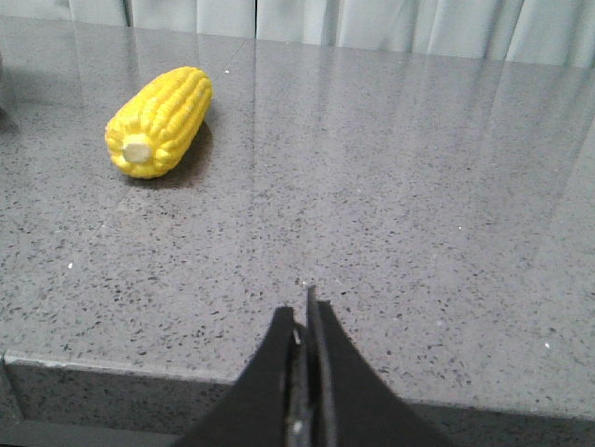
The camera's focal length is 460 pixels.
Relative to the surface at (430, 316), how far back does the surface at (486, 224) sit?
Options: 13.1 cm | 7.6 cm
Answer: 7.6 cm
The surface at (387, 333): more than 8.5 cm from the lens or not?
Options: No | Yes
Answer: Yes
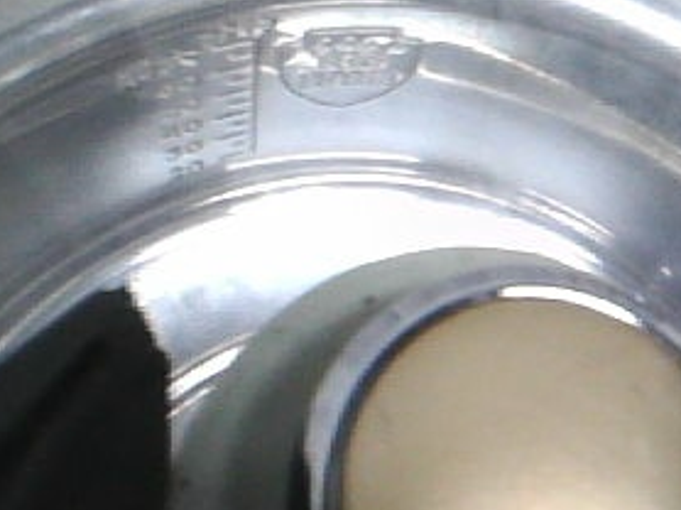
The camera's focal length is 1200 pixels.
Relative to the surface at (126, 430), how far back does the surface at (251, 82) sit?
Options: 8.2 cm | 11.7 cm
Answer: 11.7 cm
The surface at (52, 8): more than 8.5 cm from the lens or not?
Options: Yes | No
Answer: Yes
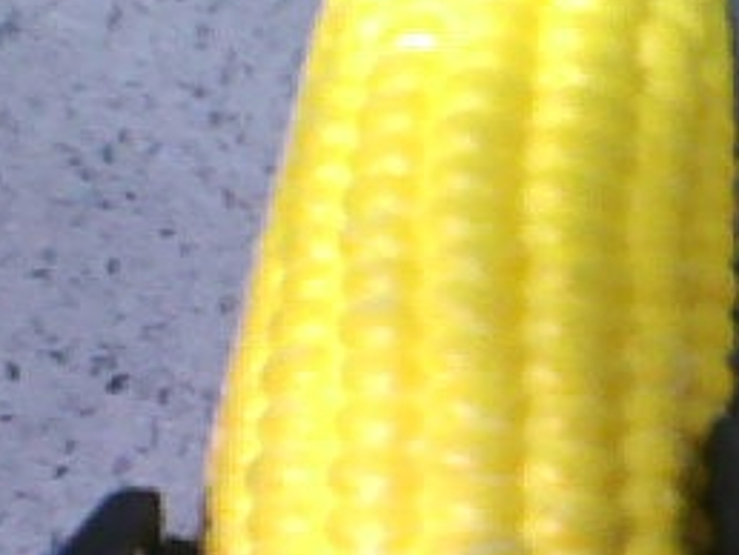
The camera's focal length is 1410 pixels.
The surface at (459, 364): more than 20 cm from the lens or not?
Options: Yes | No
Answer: No
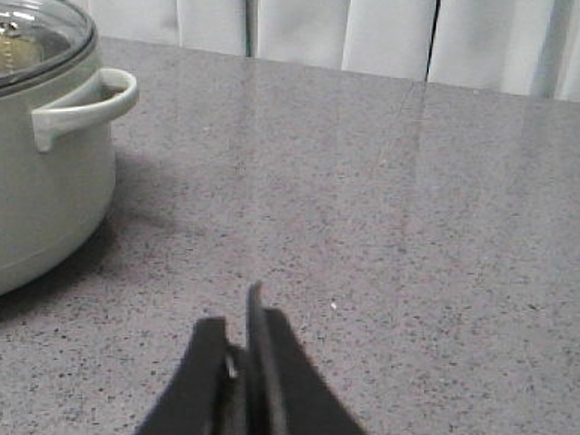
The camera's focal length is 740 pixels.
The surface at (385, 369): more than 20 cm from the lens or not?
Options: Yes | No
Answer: Yes
